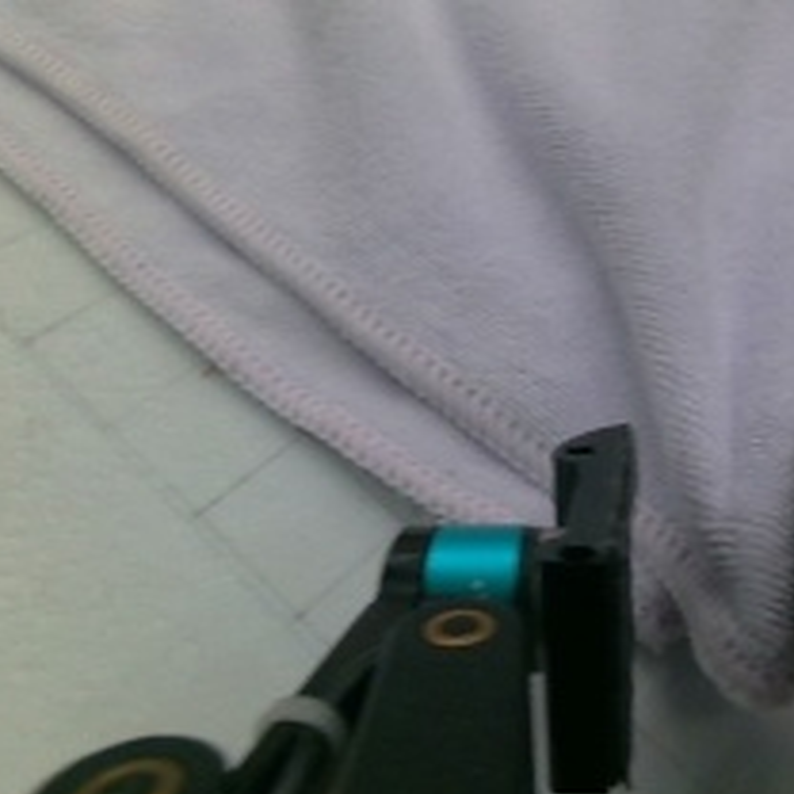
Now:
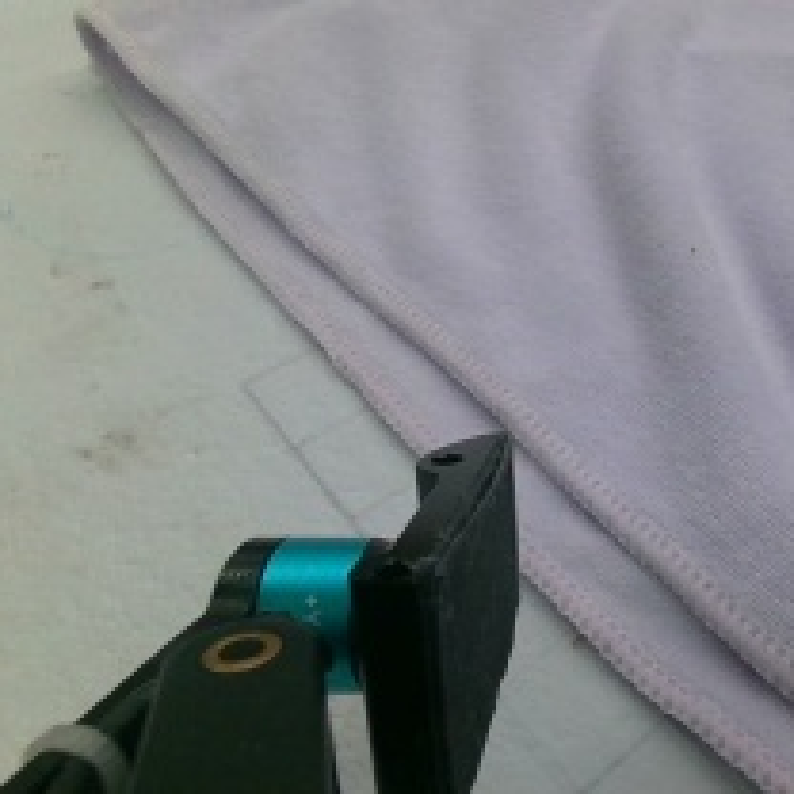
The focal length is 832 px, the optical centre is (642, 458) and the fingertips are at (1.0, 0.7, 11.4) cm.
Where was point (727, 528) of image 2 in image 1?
[366, 235]
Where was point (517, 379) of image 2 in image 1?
[152, 112]
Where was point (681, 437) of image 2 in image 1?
[331, 155]
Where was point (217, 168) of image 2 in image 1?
out of view
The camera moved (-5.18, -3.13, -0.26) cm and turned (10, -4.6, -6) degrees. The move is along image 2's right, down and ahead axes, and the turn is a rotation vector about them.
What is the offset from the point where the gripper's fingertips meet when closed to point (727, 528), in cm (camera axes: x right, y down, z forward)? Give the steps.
Match in image 1: (366, 235)
Lens distortion: small
Without the rotation = (366, 235) rotated by (-10, 4.6, 6) degrees = (462, 366)
Parallax in x = 462 - 727 = -265 px
Pixels from centre = 462 - 642 = -180 px
Depth = (focal length * move right - pixels from centre * move ahead) / parallax = (832 * (-5.18) - (-180) * (-0.26)) / (-265) = (-4309.76 - 46.8) / (-265) = -4356.56 / (-265) = 16.4 cm
Right of the camera = (x - centre x) * depth / focal length = (727 - 642) * 16.4 / 832 = 1.7 cm
Down from the camera = (y - centre y) * depth / focal length = (528 - 458) * 16.4 / 832 = 1.4 cm
Offset = (right, down, depth) - fingertips = (1.7, 1.4, 16.4) - (1.0, 0.7, 11.4) = (0.7, 0.7, 5.0) cm
Between the fingers? no
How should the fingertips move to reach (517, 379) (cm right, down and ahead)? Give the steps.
Match in image 1: (152, 112)
Lens distortion: small
Without the rotation = (152, 112) rotated by (-10, 4.6, 6) degrees = (290, 242)
Parallax in x = 290 - 517 = -227 px
Pixels from centre = 290 - 642 = -352 px
Depth = (focal length * move right - pixels from centre * move ahead) / parallax = (832 * (-5.18) - (-352) * (-0.26)) / (-227) = (-4309.76 - 91.52) / (-227) = -4401.28 / (-227) = 19.4 cm
Right of the camera = (x - centre x) * depth / focal length = (517 - 642) * 19.4 / 832 = -2.9 cm
Down from the camera = (y - centre y) * depth / focal length = (379 - 458) * 19.4 / 832 = -1.8 cm
Offset = (right, down, depth) - fingertips = (-2.9, -1.8, 19.4) - (1.0, 0.7, 11.4) = (-3.9, -2.5, 8.0) cm
Between the fingers? no
